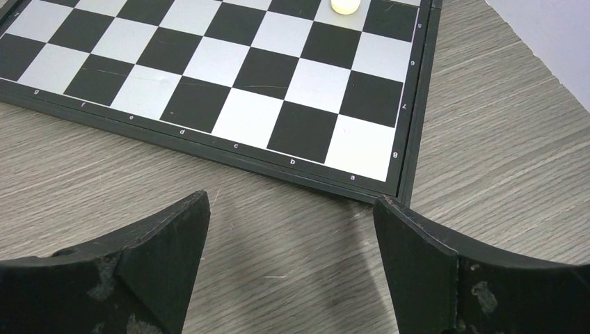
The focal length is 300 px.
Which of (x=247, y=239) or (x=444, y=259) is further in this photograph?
(x=247, y=239)

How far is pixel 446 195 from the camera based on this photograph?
18.9cm

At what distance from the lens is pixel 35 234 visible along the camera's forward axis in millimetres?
182

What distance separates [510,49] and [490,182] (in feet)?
0.396

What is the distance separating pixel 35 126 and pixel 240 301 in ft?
0.629

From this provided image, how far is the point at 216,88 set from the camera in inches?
7.74

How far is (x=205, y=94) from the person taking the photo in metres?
0.195

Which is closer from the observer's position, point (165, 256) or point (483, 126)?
point (165, 256)

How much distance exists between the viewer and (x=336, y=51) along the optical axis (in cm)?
20.7

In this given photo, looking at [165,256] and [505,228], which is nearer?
[165,256]

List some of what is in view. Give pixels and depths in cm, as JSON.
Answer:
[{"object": "chessboard", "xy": [229, 76], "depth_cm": 20.0}]

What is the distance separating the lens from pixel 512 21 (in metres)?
0.247

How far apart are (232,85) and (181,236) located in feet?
0.379

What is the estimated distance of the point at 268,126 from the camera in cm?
18.6

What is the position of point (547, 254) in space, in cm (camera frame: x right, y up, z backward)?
(14.7, -5.0, -17.4)

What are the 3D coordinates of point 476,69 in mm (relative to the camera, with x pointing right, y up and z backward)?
(137, 75, -227)

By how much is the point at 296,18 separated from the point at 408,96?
99 millimetres

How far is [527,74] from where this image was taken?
0.226 m
